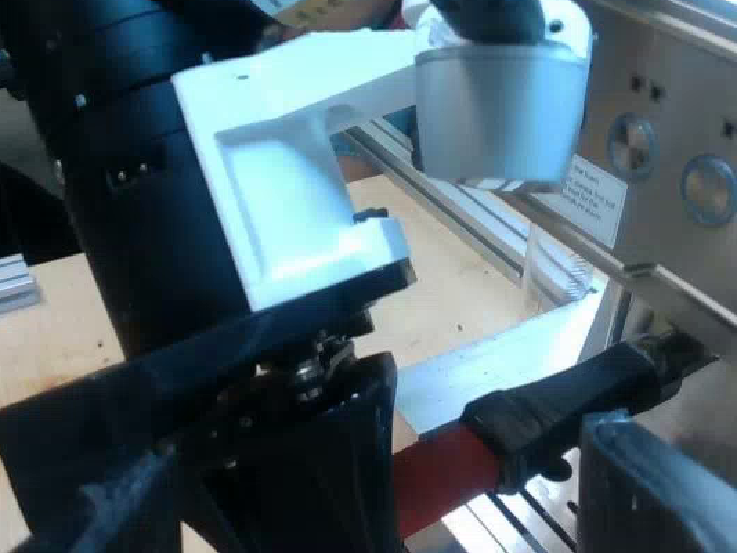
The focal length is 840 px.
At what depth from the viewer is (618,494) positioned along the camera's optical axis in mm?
100

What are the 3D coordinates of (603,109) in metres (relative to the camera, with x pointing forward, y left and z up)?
(0.270, -0.074, 0.052)

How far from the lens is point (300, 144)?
190mm

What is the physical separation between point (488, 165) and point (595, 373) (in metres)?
0.146

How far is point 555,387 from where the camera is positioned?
289 mm

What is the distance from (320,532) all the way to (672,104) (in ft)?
0.513

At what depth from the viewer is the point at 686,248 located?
0.849ft

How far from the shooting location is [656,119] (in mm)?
254

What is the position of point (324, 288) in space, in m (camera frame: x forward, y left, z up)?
(0.184, 0.010, -0.003)

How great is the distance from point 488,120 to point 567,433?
145mm

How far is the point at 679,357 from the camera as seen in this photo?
0.307 m

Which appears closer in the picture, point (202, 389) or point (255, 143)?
point (202, 389)

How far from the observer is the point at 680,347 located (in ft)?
1.016

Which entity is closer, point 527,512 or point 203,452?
point 203,452

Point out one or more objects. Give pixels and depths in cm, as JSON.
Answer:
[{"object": "coffee machine", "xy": [696, 123], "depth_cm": 24.3}, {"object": "drip grate", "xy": [516, 544], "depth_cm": 40.3}, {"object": "handle", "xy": [564, 411], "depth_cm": 28.0}]

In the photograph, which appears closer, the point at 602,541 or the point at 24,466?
the point at 602,541

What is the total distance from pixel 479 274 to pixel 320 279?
494mm

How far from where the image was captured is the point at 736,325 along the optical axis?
25.1 cm
